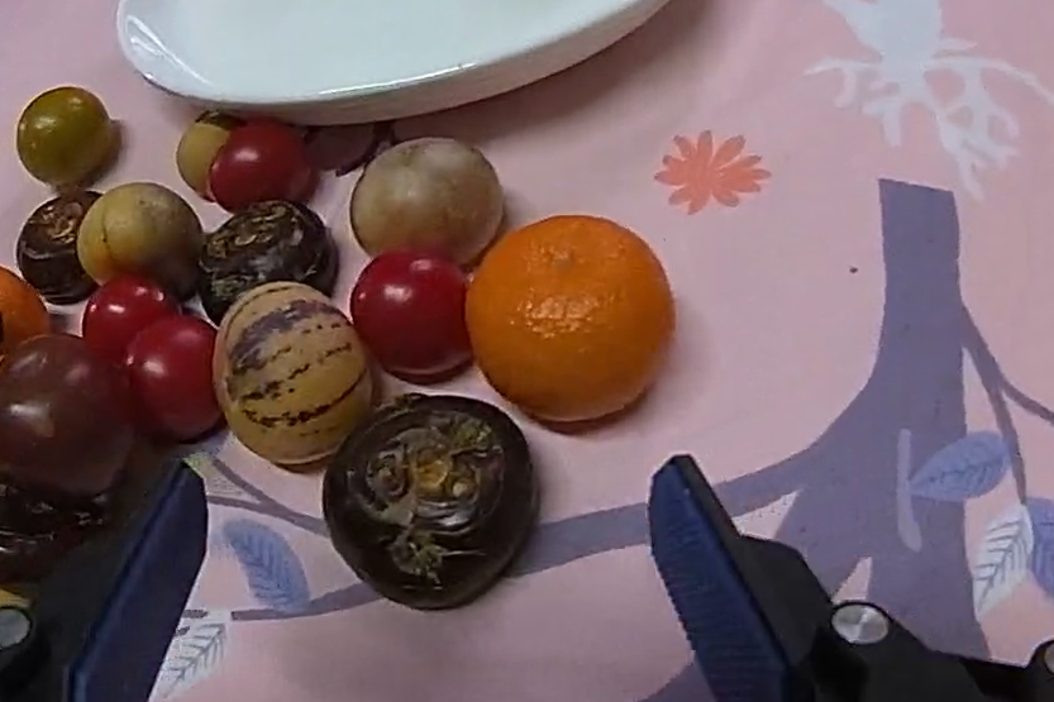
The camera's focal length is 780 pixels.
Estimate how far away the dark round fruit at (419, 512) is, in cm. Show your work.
Actual span ≈ 4.6 cm
Edge pixels: (357, 575), (513, 420)
Span in the image = sqrt((513 - 357)^2 + (575 - 420)^2) = 220 px
Depth = focal length * actual span / span in the image = 780 * 4.6 / 220 = 16.3 cm
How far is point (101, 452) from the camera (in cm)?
16.3
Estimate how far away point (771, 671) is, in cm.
6.8
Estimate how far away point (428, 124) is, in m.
0.253
